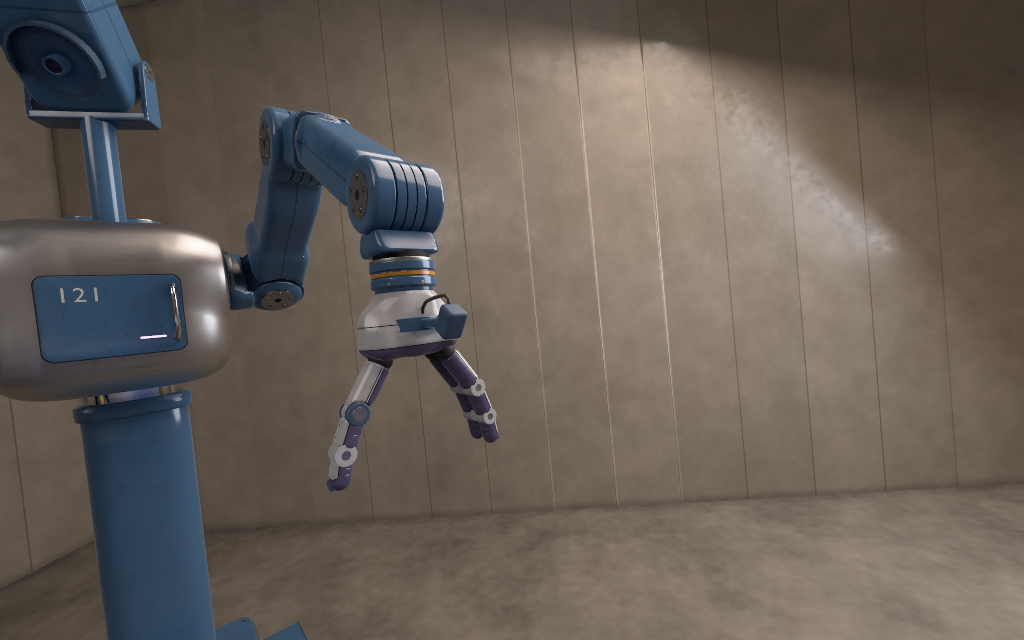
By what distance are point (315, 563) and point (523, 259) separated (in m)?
1.600

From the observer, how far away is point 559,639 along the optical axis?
1.231m

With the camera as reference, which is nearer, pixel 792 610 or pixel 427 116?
pixel 792 610

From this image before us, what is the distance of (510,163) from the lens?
1.972m

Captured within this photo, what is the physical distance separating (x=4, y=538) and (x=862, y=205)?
13.328 ft

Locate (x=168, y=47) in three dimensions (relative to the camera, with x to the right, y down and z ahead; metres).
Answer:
(-1.724, -1.368, 2.090)

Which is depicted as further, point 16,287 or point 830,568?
point 830,568

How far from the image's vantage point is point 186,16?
207.8 cm

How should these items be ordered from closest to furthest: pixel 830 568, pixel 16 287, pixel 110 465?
1. pixel 16 287
2. pixel 110 465
3. pixel 830 568

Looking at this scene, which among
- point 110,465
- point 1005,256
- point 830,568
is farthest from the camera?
point 1005,256

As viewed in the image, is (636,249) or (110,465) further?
(636,249)

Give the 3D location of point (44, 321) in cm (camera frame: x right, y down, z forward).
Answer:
(-63.8, 0.2, 56.9)

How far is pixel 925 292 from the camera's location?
1844 mm

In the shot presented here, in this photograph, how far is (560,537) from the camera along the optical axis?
69.69 inches

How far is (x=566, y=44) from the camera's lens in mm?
1933

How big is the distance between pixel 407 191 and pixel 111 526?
903 millimetres

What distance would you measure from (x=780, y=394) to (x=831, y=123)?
1231 millimetres

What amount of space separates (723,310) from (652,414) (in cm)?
58.1

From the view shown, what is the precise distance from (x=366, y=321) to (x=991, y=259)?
2669 mm

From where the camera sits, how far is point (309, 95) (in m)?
2.040

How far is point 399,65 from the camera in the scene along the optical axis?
1.999m

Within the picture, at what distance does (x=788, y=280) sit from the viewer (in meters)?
1.888

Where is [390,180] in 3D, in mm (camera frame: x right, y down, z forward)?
(-102, -118, 351)
